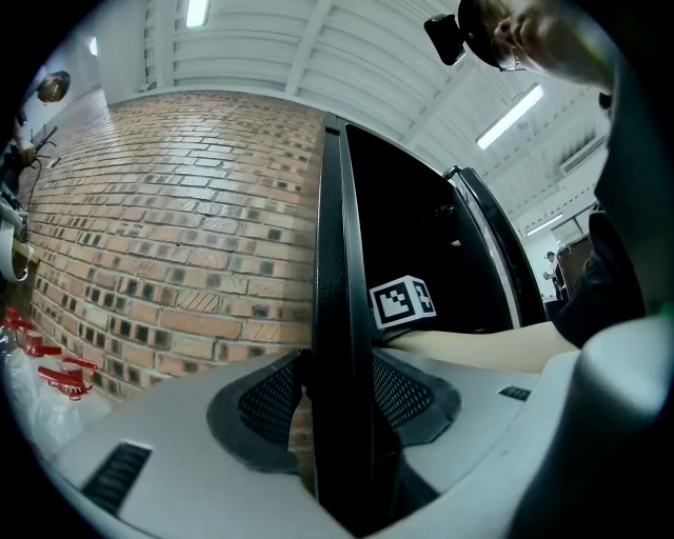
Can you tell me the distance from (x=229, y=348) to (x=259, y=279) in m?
0.198

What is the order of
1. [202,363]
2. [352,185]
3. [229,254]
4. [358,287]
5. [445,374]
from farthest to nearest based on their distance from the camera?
[229,254]
[202,363]
[352,185]
[358,287]
[445,374]

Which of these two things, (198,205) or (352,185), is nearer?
(352,185)

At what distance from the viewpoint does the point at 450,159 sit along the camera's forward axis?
176.7 cm

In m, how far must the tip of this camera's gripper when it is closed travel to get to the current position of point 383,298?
0.140

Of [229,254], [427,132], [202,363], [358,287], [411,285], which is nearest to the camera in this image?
[358,287]

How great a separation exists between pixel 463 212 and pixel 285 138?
894mm

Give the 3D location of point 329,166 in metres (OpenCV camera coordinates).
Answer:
(-0.009, -0.101, 0.144)

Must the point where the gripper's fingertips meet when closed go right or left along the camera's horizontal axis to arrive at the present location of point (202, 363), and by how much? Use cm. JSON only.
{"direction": "left", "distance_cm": 33.6}

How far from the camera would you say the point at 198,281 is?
0.342 m

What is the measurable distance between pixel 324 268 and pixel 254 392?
8.1cm

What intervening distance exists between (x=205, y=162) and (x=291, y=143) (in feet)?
1.412

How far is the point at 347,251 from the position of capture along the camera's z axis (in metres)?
0.113

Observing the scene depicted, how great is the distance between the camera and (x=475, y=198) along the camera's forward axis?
0.943 feet

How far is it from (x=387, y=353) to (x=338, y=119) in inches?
13.40

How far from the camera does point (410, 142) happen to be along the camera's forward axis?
1.618 meters

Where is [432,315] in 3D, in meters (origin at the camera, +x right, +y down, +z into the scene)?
(0.142, 0.073, 0.215)

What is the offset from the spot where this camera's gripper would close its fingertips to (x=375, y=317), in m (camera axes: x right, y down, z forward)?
(0.048, 0.024, 0.123)

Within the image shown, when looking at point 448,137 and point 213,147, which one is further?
point 448,137

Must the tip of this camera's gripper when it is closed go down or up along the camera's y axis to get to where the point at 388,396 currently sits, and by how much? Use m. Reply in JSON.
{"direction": "down", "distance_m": 0.023}

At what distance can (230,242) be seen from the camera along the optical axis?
16.21 inches

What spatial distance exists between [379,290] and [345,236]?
0.153m

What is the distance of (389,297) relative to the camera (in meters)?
0.231

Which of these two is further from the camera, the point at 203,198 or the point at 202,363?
the point at 203,198

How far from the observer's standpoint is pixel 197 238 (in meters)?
0.374

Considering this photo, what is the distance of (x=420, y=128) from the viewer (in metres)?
1.442

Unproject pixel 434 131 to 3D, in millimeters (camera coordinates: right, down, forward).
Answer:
(1196, -1700, 1436)
